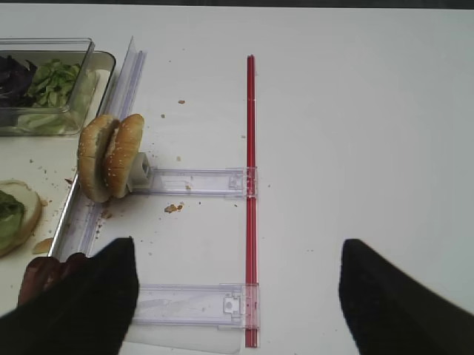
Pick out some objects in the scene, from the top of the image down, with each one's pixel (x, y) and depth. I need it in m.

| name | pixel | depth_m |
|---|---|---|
| purple leafy vegetable | [15, 79] | 0.474 |
| green lettuce | [53, 83] | 0.462 |
| clear plastic container | [60, 92] | 0.458 |
| hamburger bun | [95, 138] | 0.330 |
| hamburger bun | [126, 140] | 0.340 |
| metal tray | [45, 163] | 0.420 |
| clear plastic rail | [227, 183] | 0.409 |
| hamburger bun | [30, 200] | 0.374 |
| green lettuce | [12, 211] | 0.352 |
| red strip | [251, 270] | 0.347 |
| clear plastic rail | [229, 306] | 0.327 |

